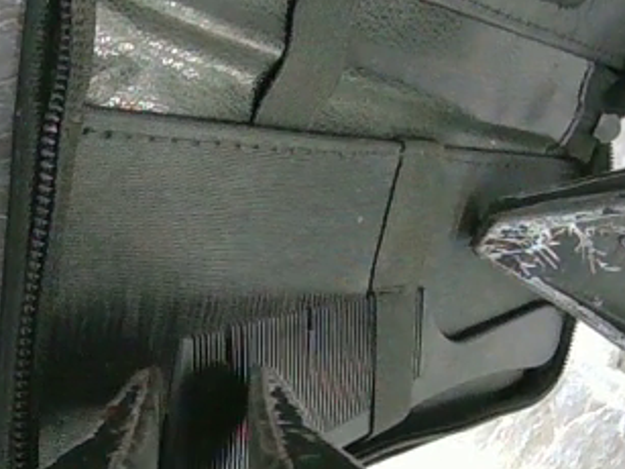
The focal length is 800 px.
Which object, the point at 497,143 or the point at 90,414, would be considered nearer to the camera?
the point at 90,414

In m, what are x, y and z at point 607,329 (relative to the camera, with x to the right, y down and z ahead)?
(0.079, 0.026, 0.224)

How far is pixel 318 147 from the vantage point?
0.563ft

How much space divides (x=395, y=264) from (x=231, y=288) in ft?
0.187

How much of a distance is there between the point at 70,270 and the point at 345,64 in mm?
73

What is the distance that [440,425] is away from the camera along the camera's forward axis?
0.809 ft

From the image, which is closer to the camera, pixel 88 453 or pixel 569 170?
pixel 88 453

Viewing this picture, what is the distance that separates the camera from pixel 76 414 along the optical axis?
0.140 meters

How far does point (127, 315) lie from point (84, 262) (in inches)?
0.62

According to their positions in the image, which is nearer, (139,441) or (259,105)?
(139,441)

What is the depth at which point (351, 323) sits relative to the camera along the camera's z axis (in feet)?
0.646

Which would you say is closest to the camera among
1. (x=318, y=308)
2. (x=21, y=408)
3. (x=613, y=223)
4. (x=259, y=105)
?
(x=21, y=408)

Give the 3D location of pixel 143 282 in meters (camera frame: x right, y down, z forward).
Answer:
(-0.032, 0.009, 0.146)

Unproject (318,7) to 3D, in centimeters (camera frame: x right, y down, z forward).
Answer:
(0.1, -4.3, 15.6)

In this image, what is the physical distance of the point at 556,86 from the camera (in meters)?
0.241

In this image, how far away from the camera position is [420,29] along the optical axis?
0.183 meters

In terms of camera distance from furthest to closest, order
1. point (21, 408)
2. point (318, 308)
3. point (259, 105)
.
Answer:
point (318, 308), point (259, 105), point (21, 408)

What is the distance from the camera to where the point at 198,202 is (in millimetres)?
151

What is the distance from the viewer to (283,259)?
174 mm

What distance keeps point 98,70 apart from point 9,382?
0.053m

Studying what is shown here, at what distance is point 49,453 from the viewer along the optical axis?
9.6cm
